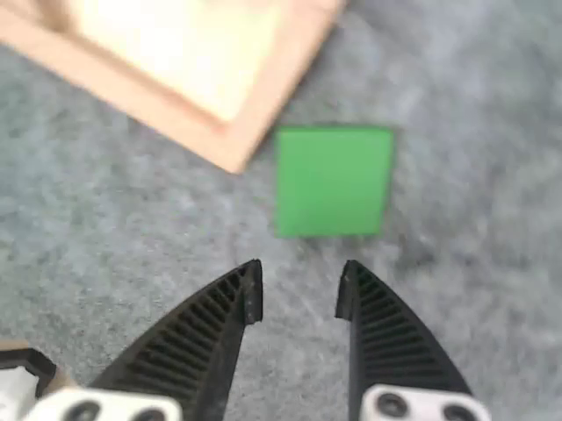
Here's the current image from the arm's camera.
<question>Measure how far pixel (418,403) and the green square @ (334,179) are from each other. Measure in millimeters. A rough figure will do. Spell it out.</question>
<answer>seventy-one millimetres</answer>
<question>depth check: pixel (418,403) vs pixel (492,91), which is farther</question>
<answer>pixel (492,91)</answer>
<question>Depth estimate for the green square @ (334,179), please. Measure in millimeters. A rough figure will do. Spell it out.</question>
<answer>one hundred twenty-six millimetres</answer>
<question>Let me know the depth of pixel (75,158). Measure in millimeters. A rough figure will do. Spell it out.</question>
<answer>one hundred thirty-two millimetres</answer>
